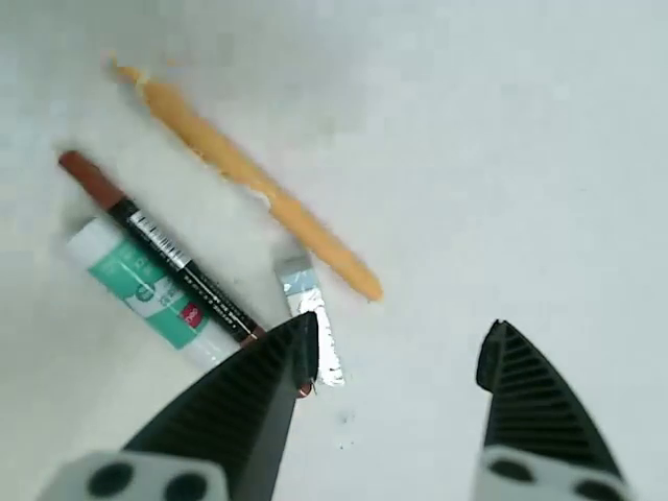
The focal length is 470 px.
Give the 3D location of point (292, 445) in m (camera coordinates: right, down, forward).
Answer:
(-0.027, 0.101, 0.245)

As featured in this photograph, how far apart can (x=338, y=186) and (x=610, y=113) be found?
13.6 centimetres

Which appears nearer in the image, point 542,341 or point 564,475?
point 564,475

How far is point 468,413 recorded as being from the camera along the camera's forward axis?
258 millimetres

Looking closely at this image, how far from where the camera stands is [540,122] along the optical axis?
0.221m

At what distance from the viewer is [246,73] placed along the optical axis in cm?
19.3

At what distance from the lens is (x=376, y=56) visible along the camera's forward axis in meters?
0.201

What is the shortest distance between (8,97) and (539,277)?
0.246m

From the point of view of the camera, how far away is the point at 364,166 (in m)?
0.211

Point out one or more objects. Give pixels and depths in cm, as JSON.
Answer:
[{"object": "yellow pen", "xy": [249, 183], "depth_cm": 20.0}]

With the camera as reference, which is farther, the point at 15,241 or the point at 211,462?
the point at 15,241

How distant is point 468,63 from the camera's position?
0.685 ft

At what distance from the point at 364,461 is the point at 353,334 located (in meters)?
0.076

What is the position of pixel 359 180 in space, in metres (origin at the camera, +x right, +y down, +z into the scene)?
(0.006, -0.032, 0.212)

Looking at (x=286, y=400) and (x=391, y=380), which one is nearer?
(x=286, y=400)

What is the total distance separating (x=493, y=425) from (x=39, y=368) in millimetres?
205

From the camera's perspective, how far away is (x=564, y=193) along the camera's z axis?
0.231m

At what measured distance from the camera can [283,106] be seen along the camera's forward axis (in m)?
0.199
